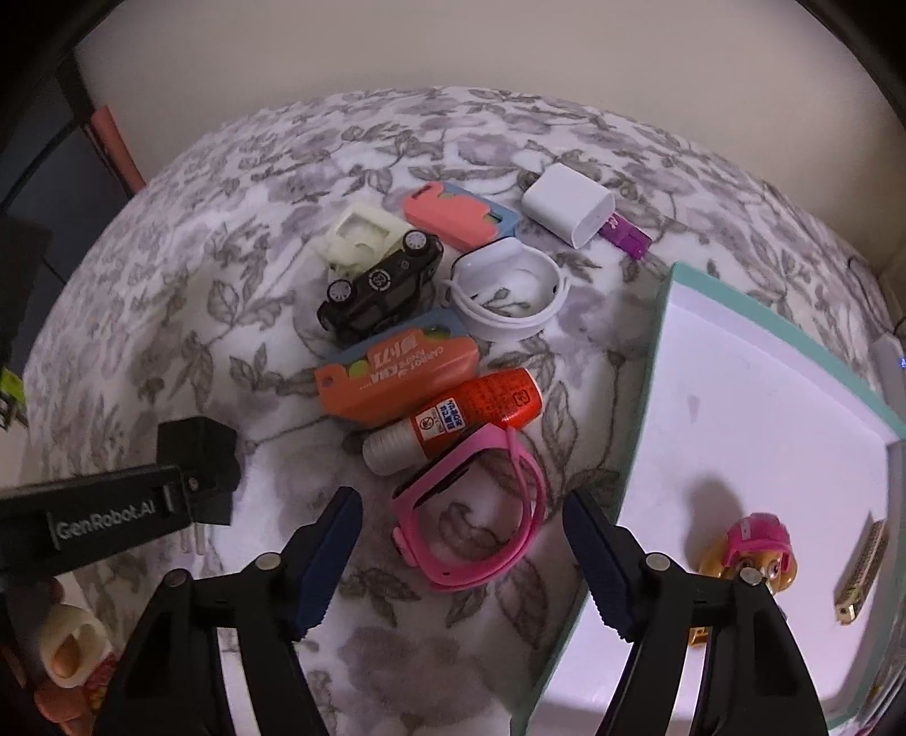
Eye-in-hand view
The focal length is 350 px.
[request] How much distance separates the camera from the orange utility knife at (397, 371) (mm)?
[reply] About 141 millimeters.
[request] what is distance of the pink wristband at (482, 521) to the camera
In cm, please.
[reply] 13.6 centimeters, roughly.
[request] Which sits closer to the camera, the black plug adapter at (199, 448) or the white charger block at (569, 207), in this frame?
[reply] That's the black plug adapter.
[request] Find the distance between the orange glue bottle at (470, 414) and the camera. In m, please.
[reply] 0.135 meters.
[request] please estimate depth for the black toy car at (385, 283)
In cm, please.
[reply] Around 15.3 centimeters.
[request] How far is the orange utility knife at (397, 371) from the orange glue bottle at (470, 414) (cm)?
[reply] I'd say 3.5 centimeters.
